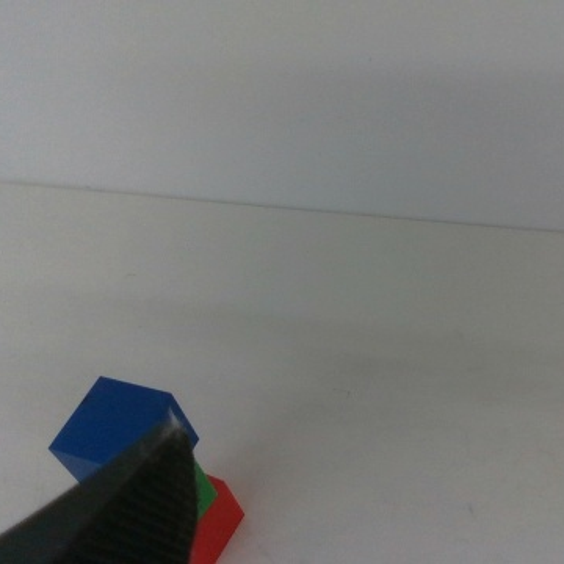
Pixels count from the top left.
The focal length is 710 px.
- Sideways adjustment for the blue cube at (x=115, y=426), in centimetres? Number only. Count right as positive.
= -15.0
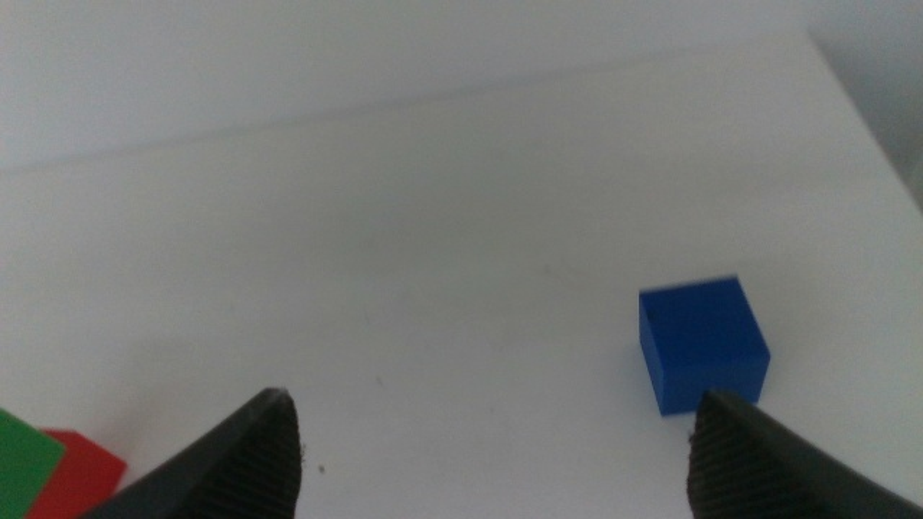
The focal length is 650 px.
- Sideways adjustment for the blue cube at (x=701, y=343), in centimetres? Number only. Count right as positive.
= 10.9
